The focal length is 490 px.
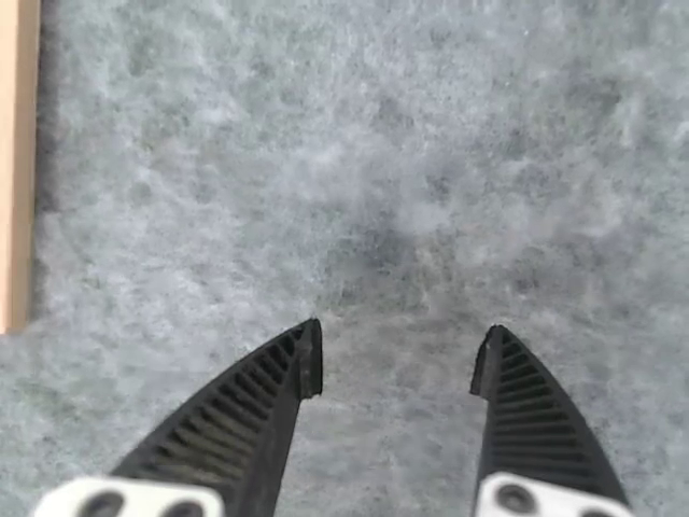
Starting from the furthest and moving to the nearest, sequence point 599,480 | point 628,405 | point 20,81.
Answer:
point 628,405 > point 20,81 > point 599,480

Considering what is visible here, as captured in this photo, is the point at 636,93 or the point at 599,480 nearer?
the point at 599,480

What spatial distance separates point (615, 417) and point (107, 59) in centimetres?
17.9

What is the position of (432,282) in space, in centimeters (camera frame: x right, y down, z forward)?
(2.7, 0.9, 14.2)

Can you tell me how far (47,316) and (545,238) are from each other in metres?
0.143

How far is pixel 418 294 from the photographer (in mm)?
142

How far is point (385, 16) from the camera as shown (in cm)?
13.4

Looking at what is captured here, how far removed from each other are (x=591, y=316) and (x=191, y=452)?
0.119 m

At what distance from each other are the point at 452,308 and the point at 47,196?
118 millimetres

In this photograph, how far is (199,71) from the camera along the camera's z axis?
13.3 centimetres

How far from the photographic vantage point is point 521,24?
135 mm

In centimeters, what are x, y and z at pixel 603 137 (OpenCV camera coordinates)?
(7.5, -3.3, 13.9)

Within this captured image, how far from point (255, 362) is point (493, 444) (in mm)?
51

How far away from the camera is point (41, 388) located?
0.139 m

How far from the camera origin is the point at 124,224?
13.6 cm

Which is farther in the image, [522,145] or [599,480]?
[522,145]

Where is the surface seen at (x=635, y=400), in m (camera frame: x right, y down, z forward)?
(0.090, 0.045, 0.149)

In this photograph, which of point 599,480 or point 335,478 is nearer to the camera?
point 599,480

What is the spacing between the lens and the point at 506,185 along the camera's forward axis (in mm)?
140

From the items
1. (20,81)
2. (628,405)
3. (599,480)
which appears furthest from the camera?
(628,405)

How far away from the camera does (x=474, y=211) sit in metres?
0.140

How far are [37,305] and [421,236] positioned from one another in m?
0.110

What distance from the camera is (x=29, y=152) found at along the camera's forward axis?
131mm
